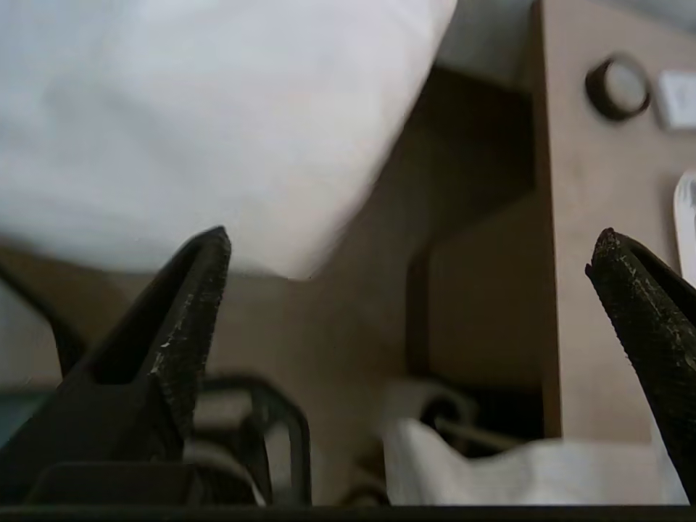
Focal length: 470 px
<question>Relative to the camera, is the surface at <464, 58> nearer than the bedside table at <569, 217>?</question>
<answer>no</answer>
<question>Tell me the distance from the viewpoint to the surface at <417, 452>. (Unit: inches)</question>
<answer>about 11.1 in</answer>
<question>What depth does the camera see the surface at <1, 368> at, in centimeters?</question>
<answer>about 43.0 cm</answer>
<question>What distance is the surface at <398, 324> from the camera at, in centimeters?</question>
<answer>about 83.3 cm</answer>
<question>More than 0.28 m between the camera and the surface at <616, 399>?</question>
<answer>yes</answer>
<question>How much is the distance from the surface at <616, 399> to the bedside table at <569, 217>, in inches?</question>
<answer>about 5.8 in</answer>
